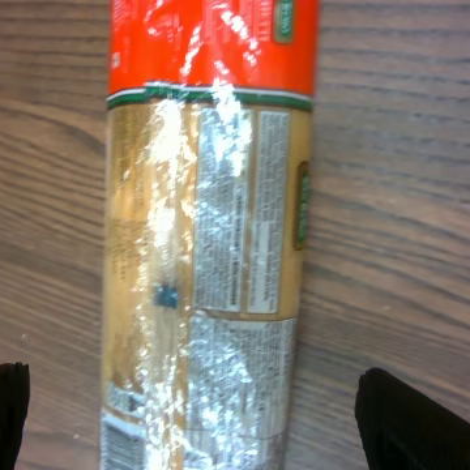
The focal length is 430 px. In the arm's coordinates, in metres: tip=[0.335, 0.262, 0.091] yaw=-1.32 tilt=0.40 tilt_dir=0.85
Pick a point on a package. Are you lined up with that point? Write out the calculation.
Package: pixel (212, 73)
Spot straight below the gripper: (235, 309)
Gap right in the image ~ -0.009 m
Gap up in the image ~ 0.085 m
Image right, in the arm's axes = (cos(yaw), sin(yaw)) = (cos(-1.32), sin(-1.32)) = (0.248, -0.969)
Image up, in the arm's axes = (-sin(yaw), cos(yaw)) = (0.969, 0.248)
Move = gap right * image right + gap up * image up = -0.009 * (0.248, -0.969) + 0.085 * (0.969, 0.248) = (0.080, 0.030) m
Goal = tip + move = (0.335, 0.262) + (0.080, 0.030) = (0.415, 0.292) m
Length of the move = sqrt(0.080**2 + 0.030**2) = 0.085 m
Lined up (within 0.02 m)? 0.085 >= 0.02, so no
